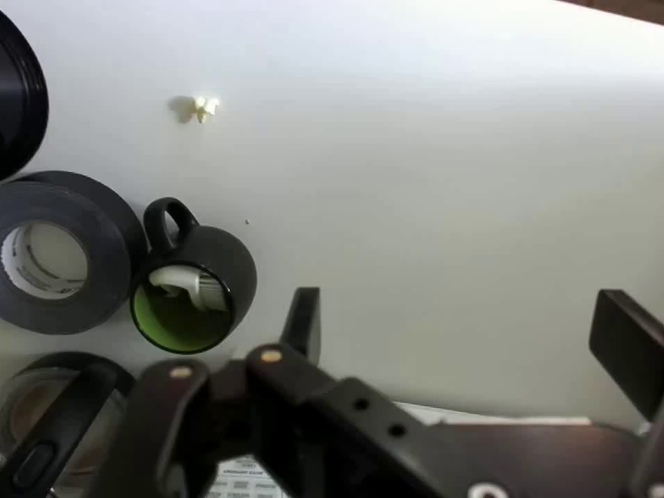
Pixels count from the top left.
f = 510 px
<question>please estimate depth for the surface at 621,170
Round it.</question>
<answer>50 centimeters.</answer>
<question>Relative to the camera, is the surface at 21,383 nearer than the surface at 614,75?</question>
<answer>No.</answer>
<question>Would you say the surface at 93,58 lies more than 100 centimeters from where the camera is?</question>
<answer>No.</answer>
